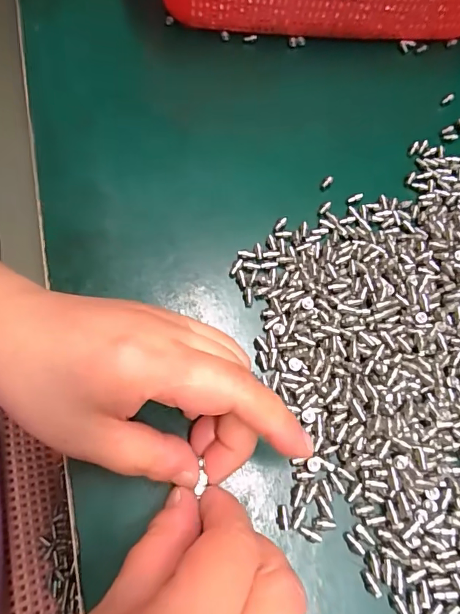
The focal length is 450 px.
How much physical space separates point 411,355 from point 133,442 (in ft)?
0.470

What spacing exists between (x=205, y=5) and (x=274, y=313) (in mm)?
225

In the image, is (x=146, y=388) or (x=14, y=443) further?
(x=14, y=443)

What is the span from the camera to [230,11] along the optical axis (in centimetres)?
30.5

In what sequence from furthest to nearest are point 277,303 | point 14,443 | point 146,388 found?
point 14,443 → point 277,303 → point 146,388

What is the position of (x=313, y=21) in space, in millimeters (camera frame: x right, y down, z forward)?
(61, -208, 315)

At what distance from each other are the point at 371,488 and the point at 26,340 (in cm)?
16.4

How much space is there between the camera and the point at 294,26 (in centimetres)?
32.0

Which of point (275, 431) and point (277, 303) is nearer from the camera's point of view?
point (275, 431)

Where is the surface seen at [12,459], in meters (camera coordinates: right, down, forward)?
(-0.157, 0.108, 0.333)

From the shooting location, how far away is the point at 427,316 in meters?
0.245

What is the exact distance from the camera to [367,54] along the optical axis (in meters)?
0.335

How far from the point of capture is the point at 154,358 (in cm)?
17.0

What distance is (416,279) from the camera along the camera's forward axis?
247 mm

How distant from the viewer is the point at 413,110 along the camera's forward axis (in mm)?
329

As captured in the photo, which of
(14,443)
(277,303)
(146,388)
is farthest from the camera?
(14,443)

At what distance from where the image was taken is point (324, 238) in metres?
0.263

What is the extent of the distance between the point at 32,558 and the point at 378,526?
243 millimetres

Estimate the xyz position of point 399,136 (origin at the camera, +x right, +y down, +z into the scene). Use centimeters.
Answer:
(13.1, -13.4, 34.4)

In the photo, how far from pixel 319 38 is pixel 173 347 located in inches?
11.17

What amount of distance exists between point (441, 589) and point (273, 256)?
172 mm

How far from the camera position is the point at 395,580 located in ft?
0.656
